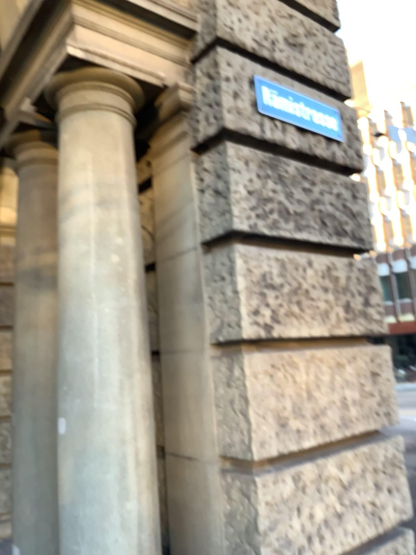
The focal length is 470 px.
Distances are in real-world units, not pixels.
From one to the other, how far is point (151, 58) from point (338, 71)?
128cm

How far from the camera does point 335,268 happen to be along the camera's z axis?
2590 millimetres

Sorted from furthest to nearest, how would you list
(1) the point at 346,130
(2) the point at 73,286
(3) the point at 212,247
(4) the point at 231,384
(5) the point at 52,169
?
(1) the point at 346,130, (5) the point at 52,169, (3) the point at 212,247, (4) the point at 231,384, (2) the point at 73,286

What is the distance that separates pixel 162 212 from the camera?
263 cm

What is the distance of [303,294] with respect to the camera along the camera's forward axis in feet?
7.82

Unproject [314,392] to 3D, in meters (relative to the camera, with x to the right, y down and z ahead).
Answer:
(0.52, 0.59, 2.29)

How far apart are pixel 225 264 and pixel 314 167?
88cm

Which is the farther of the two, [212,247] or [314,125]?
[314,125]

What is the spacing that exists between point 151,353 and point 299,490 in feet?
3.41

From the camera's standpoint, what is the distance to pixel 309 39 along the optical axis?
2.89 metres

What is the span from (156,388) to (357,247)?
4.65 ft

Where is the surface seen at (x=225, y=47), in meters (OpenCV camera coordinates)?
(0.10, -1.18, 2.47)

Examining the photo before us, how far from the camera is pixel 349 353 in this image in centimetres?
252

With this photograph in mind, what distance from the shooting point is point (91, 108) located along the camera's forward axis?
2188 millimetres

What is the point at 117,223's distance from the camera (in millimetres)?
2084

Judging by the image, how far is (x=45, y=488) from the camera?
2.32m

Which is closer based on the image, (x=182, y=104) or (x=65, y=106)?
(x=65, y=106)

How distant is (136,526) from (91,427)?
42 cm

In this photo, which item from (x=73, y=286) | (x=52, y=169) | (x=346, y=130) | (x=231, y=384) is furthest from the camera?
(x=346, y=130)

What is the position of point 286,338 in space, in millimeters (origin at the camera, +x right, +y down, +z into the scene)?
(390, 329, 2312)

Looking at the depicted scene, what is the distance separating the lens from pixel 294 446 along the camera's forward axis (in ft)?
7.11

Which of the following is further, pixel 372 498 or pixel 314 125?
pixel 314 125

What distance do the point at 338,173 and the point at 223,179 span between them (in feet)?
2.92
